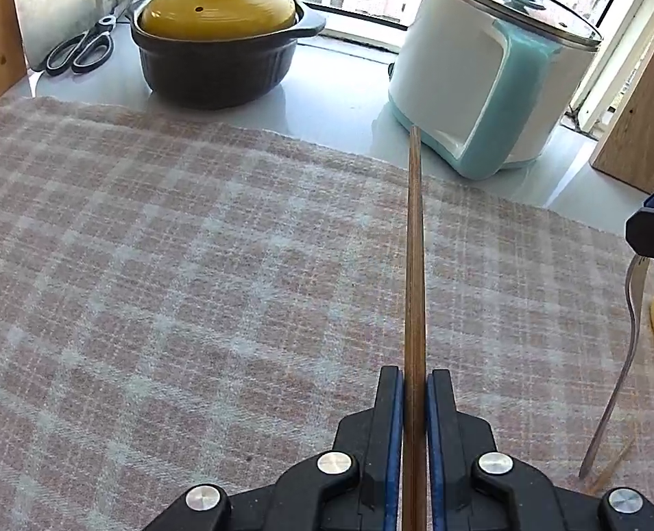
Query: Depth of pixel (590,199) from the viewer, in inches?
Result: Estimated at 14.6in.
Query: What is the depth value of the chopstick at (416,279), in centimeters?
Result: The depth is 14.0cm.
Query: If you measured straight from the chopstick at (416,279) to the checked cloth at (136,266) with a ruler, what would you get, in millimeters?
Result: I'd say 190mm.
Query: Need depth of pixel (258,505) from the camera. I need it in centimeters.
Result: Looks like 7.3cm.
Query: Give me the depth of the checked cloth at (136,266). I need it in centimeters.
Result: Estimated at 25.2cm.
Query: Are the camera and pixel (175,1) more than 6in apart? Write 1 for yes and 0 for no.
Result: 1
